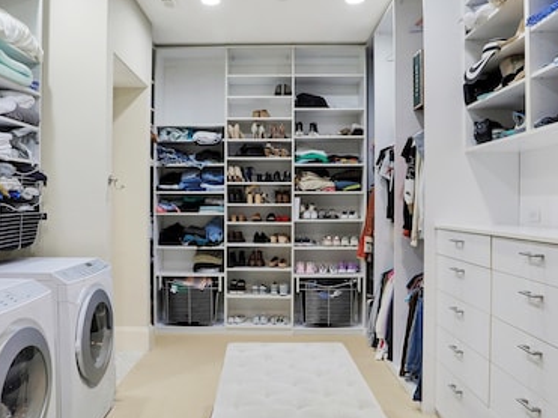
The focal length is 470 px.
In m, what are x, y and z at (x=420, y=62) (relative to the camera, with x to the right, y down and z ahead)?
(0.87, -0.91, 3.00)

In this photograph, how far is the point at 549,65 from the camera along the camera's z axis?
190cm

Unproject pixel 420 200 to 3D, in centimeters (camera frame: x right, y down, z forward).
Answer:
(85, -5, 290)

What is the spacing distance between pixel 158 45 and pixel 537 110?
3464 mm

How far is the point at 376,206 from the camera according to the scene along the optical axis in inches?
152

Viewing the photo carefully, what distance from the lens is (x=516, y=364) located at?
1847 mm

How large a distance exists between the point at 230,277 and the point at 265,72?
80.5 inches

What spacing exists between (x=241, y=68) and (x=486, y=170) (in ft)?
9.09

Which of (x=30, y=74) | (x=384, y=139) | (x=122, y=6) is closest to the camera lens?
(x=30, y=74)

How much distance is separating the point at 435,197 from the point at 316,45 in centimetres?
237

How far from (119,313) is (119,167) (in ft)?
3.94

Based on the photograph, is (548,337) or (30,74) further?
(30,74)

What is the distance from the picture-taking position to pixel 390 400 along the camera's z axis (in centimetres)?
290

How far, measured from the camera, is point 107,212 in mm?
2890

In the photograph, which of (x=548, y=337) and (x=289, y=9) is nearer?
(x=548, y=337)

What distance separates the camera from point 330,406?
1.68 meters

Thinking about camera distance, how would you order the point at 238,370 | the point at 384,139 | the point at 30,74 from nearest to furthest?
the point at 238,370
the point at 30,74
the point at 384,139

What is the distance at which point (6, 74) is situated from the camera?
7.60ft

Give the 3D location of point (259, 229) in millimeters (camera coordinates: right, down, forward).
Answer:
(-201, 202, 4689)

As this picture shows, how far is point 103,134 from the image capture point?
2.86m

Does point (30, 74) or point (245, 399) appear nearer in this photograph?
point (245, 399)

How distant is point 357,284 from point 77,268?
8.97ft

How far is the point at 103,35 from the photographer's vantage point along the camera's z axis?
9.44 ft
